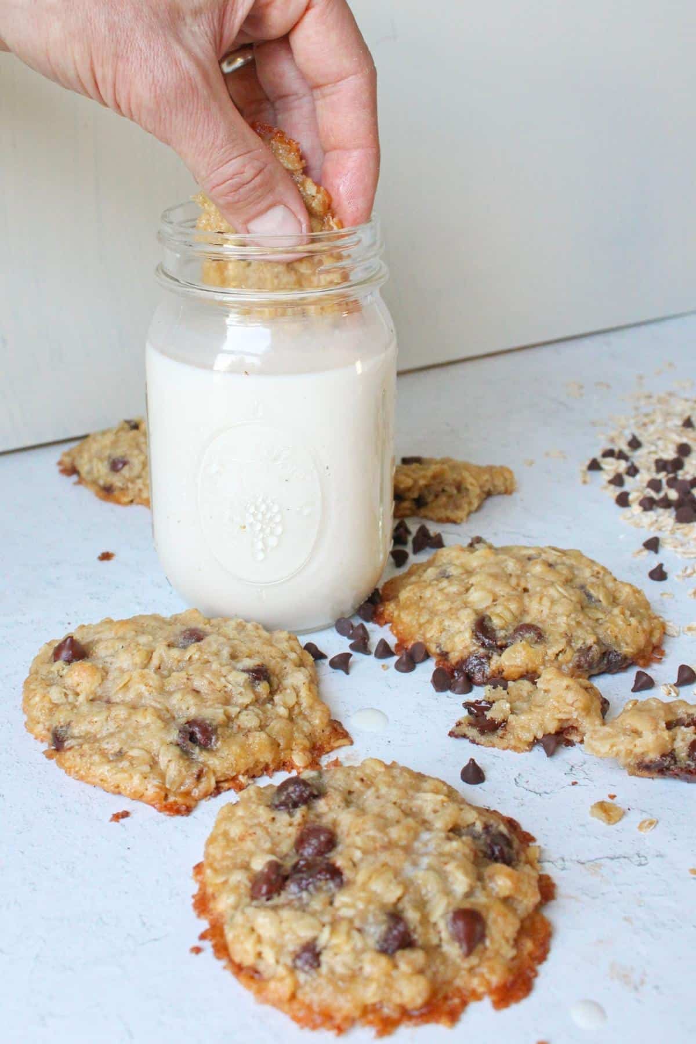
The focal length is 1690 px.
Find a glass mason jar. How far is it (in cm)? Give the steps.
Location: (271, 420)
Edges: (265, 238), (278, 626)
Span in pixels = √((278 - 265)² + (626 - 238)²) = 388 px
Actual span ≈ 12.0 cm
Depth = focal length × actual span / span in pixels = 1690 × 12.0 / 388 = 52.3 cm
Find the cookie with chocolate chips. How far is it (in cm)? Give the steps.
Location: (373, 900)
Edges: (194, 875), (548, 925)
Span in pixels = √((548 - 194)² + (925 - 875)²) = 358 px
Actual span ≈ 9.1 cm
Depth = focal length × actual span / span in pixels = 1690 × 9.1 / 358 = 43.0 cm
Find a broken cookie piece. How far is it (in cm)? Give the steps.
Location: (533, 713)
Edges: (450, 732), (604, 700)
Span in pixels = √((604 - 450)² + (732 - 700)²) = 157 px
Actual span ≈ 4.7 cm
Depth = focal length × actual span / span in pixels = 1690 × 4.7 / 157 = 50.6 cm
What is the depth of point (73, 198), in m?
0.661
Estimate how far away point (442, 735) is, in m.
0.507
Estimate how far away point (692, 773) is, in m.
0.485
